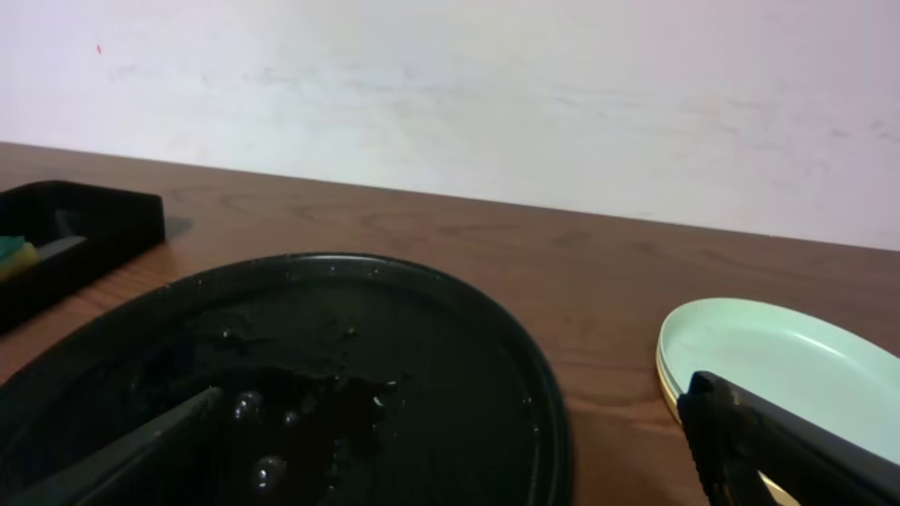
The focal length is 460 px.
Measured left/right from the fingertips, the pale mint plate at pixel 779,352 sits 0.264 meters right.
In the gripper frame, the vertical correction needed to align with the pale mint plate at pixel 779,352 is 0.151 meters down.
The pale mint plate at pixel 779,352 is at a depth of 0.360 meters.
